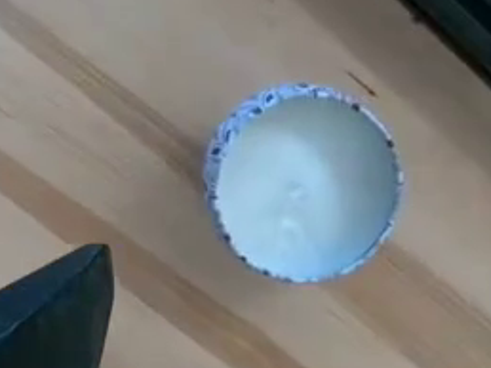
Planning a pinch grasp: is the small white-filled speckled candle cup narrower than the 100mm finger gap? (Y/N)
Y

